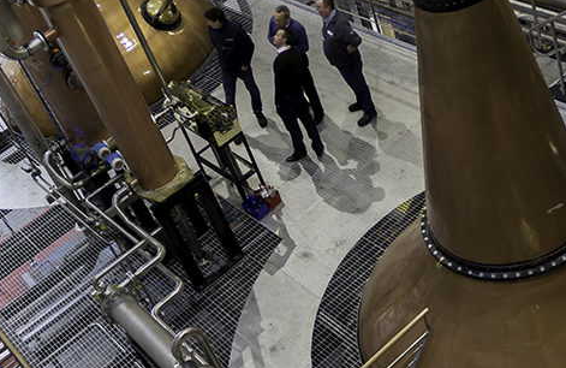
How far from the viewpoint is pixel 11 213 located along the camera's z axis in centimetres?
975

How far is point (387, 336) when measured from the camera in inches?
223

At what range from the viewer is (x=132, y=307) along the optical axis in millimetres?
6750

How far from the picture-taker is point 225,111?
26.5ft

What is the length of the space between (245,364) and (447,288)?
2.60m

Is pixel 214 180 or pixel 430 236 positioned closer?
pixel 430 236

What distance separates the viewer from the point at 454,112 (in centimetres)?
441

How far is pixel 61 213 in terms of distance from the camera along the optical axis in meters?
9.43

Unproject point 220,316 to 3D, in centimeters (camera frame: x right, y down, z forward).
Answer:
(-56, 119, 782)

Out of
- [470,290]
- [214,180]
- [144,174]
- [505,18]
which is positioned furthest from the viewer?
[214,180]

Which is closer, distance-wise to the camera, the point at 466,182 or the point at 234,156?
the point at 466,182

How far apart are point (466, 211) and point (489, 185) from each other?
257 millimetres

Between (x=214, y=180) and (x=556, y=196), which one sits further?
(x=214, y=180)

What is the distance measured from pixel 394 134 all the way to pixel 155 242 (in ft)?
9.62

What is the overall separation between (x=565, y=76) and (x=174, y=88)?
3.68m

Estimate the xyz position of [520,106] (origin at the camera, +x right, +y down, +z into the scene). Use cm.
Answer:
(122, -40, 438)

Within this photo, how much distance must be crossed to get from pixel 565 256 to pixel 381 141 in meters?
4.14

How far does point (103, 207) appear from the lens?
8.60m

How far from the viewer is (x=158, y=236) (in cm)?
833

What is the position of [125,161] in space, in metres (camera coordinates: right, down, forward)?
(-1.42, -0.20, 7.85)

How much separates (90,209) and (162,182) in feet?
2.83

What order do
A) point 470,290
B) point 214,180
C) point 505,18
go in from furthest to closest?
1. point 214,180
2. point 470,290
3. point 505,18

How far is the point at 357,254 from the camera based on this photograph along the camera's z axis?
7.89m
